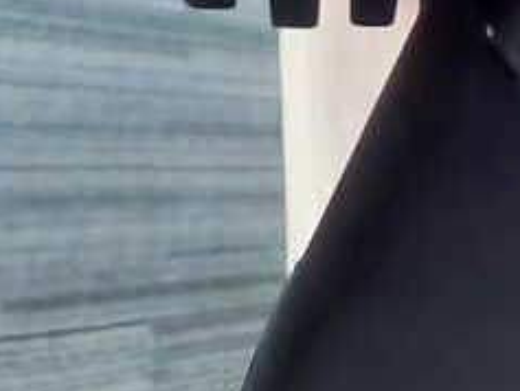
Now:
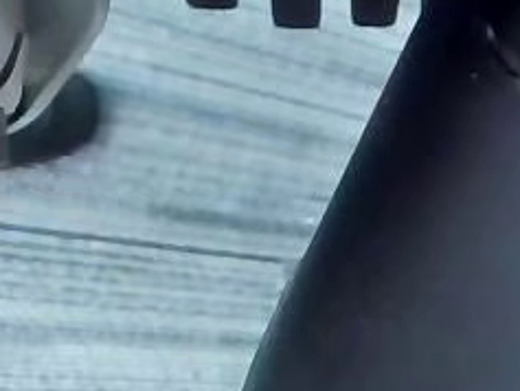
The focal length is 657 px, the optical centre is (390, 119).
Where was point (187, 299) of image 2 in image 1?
[59, 380]
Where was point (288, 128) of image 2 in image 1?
[134, 196]
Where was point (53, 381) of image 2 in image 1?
out of view
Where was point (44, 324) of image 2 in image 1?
out of view
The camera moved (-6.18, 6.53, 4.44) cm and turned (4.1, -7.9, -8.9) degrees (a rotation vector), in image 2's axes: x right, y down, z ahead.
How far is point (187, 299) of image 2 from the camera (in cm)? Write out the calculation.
Match in image 1: (59, 380)
Lens distortion: small
Without the rotation = (59, 380) rotated by (-4.1, 7.9, 8.9) degrees = (120, 371)
Disparity in y = 371 − 299 = 72 px
Pixels from centre = 371 − 119 = 252 px
Depth = (focal length × move down − pixels from centre × move ahead) ÷ disparity = (657 × 6.53 − 252 × 4.44) ÷ 72 = (4290.21 − 1118.88) ÷ 72 = 3171.33 ÷ 72 = 44.0 cm
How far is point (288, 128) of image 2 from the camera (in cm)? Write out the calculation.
Match in image 1: (134, 196)
Lens distortion: small
Without the rotation = (134, 196) rotated by (-4.1, 7.9, 8.9) degrees = (220, 207)
Disparity in y = 207 − 128 = 79 px
Pixels from centre = 207 − 119 = 88 px
Depth = (focal length × move down − pixels from centre × move ahead) ÷ disparity = (657 × 6.53 − 88 × 4.44) ÷ 79 = (4290.21 − 390.72) ÷ 79 = 3899.49 ÷ 79 = 49.4 cm
